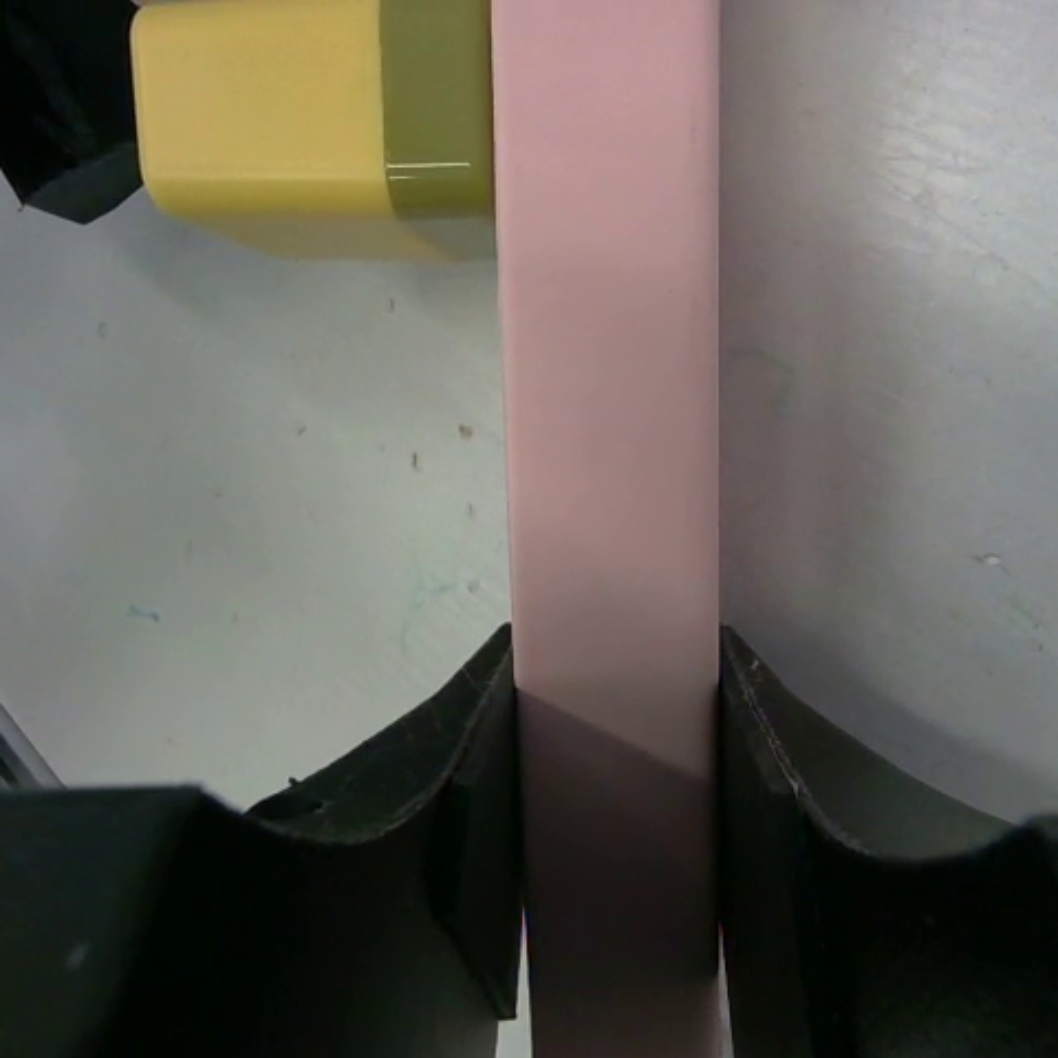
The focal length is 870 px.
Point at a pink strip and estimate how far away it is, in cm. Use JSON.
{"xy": [605, 87], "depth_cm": 9.6}
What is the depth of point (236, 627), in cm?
22.2
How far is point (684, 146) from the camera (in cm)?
9.8
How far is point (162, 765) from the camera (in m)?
0.249
